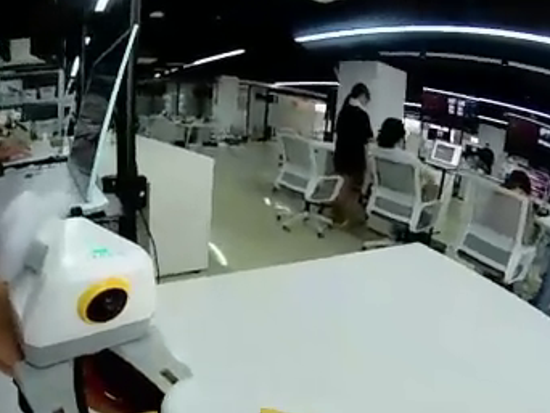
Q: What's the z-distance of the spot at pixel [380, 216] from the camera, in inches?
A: Depth: 112.6 inches.
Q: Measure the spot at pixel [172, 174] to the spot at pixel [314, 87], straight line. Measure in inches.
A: Just about 185.3 inches.
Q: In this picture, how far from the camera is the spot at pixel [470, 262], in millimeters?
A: Maybe 2093 millimeters.
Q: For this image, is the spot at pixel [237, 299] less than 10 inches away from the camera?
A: No
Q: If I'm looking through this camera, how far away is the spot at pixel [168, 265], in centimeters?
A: 203.9 centimeters or so.
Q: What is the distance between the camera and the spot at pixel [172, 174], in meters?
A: 1.909 meters, roughly.
